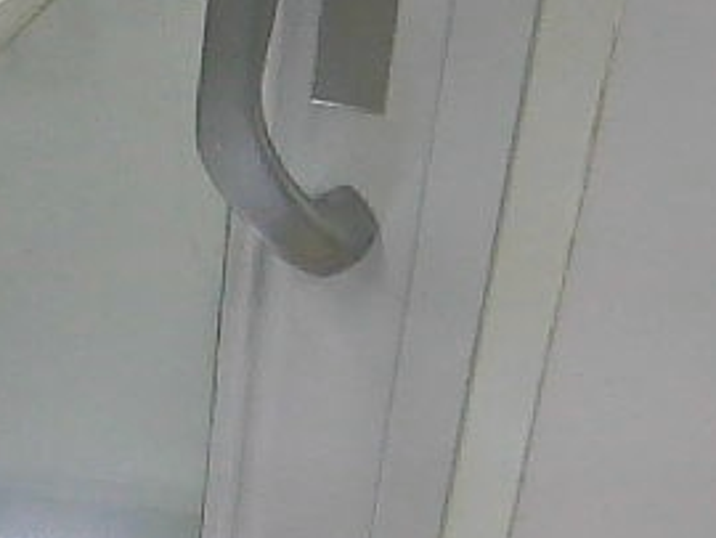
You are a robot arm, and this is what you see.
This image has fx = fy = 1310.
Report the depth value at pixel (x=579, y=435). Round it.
58 centimeters or so.
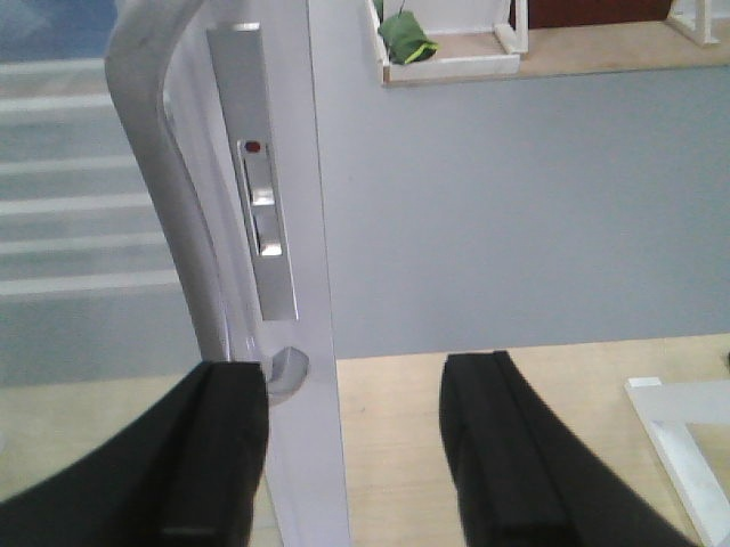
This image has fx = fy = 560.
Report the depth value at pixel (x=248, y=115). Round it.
31 centimeters or so.
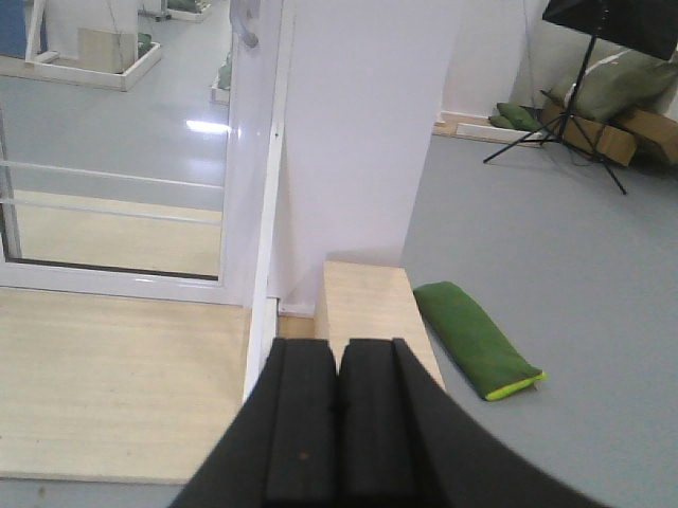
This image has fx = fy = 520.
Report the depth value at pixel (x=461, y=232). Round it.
233 centimeters or so.
